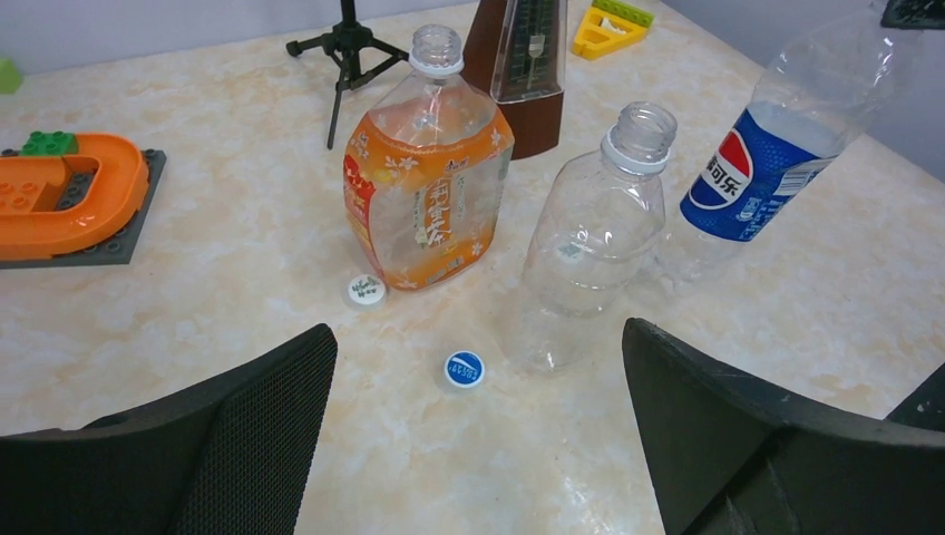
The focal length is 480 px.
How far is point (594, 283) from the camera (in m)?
0.265
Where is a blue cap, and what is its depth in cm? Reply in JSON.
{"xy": [464, 368], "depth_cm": 34.2}
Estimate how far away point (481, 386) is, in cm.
35.1
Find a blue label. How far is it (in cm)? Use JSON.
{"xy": [759, 169], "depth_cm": 28.7}
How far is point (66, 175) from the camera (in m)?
0.404
